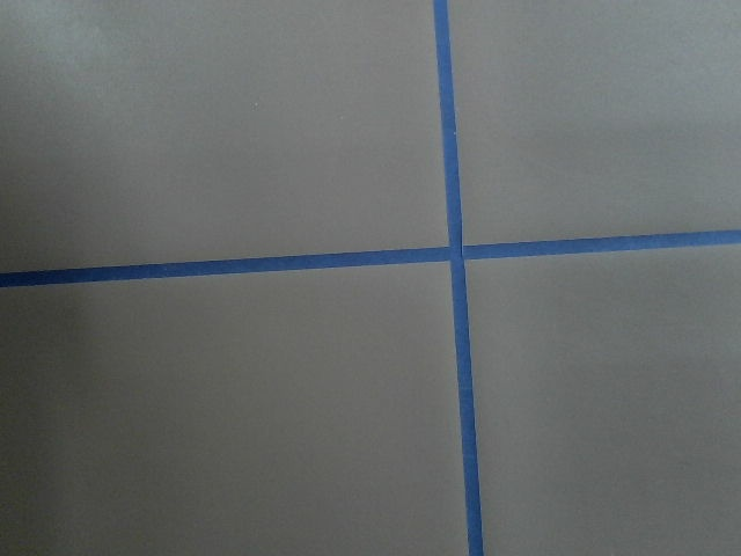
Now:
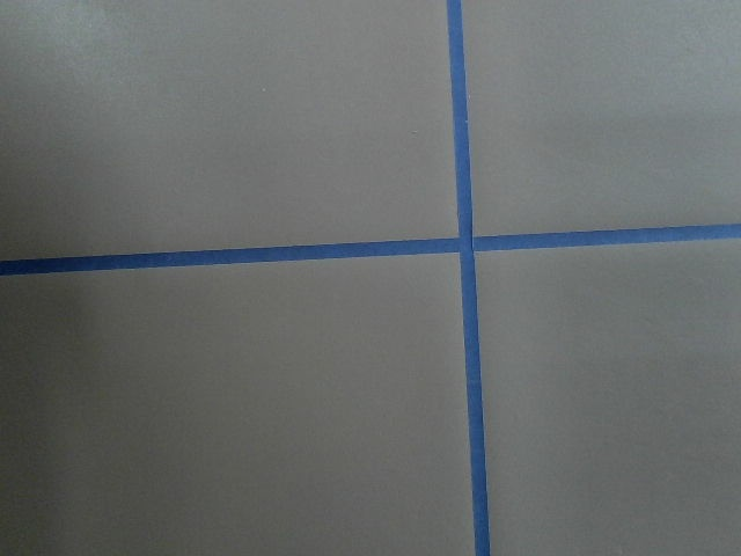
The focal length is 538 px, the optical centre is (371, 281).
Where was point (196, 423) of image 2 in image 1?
[191, 432]
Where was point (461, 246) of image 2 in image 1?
[451, 255]
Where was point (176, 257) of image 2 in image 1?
[171, 268]
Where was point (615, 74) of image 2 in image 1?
[600, 85]
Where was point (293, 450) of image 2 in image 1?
[287, 458]
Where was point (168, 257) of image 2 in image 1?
[163, 268]
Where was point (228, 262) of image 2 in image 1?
[222, 272]
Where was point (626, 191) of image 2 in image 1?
[613, 199]
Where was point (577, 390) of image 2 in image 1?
[567, 396]
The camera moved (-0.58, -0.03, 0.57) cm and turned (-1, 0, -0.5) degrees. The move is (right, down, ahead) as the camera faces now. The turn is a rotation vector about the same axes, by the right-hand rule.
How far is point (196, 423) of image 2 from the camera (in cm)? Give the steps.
Same point in image 1: (191, 432)
Lens distortion: small
With the camera's turn undone = (191, 432) rotated by (1, 0, 0.5) degrees = (191, 420)
Parallax in x = 191 - 196 = -5 px, too small to triangulate
Depth ≈ 36.6 cm
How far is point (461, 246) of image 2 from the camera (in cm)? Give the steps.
Same point in image 1: (451, 255)
Lens distortion: small
With the camera's turn undone = (451, 255) rotated by (1, 0, 0.5) degrees = (451, 246)
Parallax in x = 451 - 461 = -10 px
Pixels from centre = 451 - 371 = 80 px
Depth = (focal length · move right - pixels from centre · move ahead) / parallax = (538 · (-0.58) - 80 · 0.57) / (-10) = (-312.04 - 45.6) / (-10) = -357.64 / (-10) = 35.8 cm
